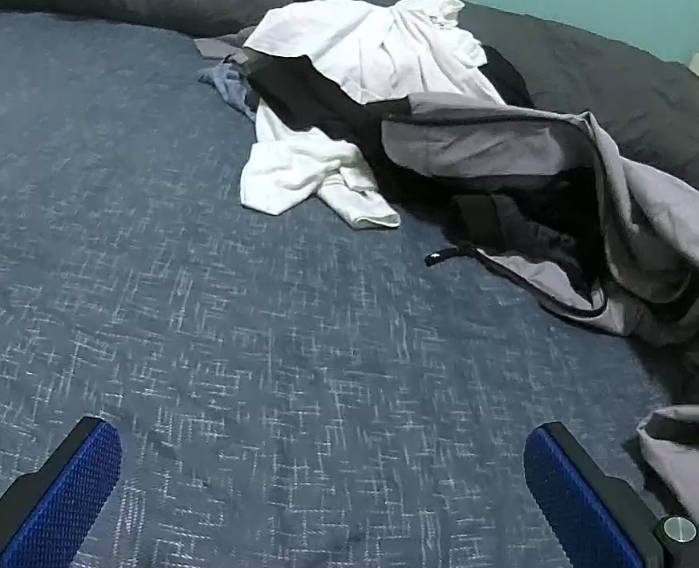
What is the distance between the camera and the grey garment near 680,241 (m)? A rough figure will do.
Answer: Roughly 0.31 m.
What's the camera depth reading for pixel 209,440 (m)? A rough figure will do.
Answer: That's 0.21 m.
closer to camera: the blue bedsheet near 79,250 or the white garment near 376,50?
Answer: The blue bedsheet is closer to the camera.
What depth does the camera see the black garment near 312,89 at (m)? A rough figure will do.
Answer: That's 0.49 m.
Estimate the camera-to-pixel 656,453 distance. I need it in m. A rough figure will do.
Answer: Close to 0.27 m.
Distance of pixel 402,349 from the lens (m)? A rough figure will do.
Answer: 0.31 m from the camera.
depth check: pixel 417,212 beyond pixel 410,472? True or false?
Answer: true
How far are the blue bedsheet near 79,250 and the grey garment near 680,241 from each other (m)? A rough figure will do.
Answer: That's roughly 0.42 m.
